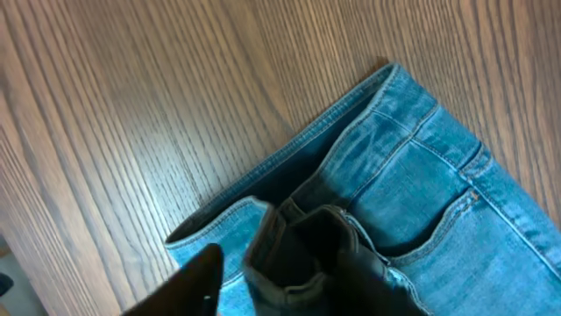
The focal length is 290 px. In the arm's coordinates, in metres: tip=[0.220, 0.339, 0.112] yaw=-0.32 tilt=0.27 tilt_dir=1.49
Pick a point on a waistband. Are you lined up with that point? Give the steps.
Waistband: pixel (289, 167)
Going straight down, the gripper lands at: (290, 174)
Gap right in the picture ≈ -0.001 m
Gap up in the picture ≈ 0.005 m
Picture right, in the arm's axes = (cos(yaw), sin(yaw)) = (cos(-0.32), sin(-0.32)) = (0.949, -0.315)
Picture up, in the arm's axes = (-sin(yaw), cos(yaw)) = (0.315, 0.949)
Move = gap right × picture right + gap up × picture up = -0.001 × (0.949, -0.315) + 0.005 × (0.315, 0.949) = (0.001, 0.005) m
New position = tip + move = (0.220, 0.339) + (0.001, 0.005) = (0.221, 0.344) m
Length of the move = √(0.001² + 0.005²) = 0.005 m
Lined up (within 0.02 m)? 0.005 < 0.02, so yes
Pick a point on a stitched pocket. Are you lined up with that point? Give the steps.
Stitched pocket: pixel (438, 229)
Going straight down, the gripper lands at: (290, 174)
Gap right in the picture ≈ 0.109 m
Gap up in the picture ≈ -0.038 m
Picture right, in the arm's axes = (cos(yaw), sin(yaw)) = (cos(-0.32), sin(-0.32)) = (0.949, -0.315)
Picture up, in the arm's axes = (-sin(yaw), cos(yaw)) = (0.315, 0.949)
Move = gap right × picture right + gap up × picture up = 0.109 × (0.949, -0.315) + (-0.038) × (0.315, 0.949) = (0.091, -0.070) m
New position = tip + move = (0.220, 0.339) + (0.091, -0.070) = (0.311, 0.269) m
Length of the move = √(0.091² + (-0.070)²) = 0.115 m
Lined up (within 0.02 m)? 0.115 ≥ 0.02, so no
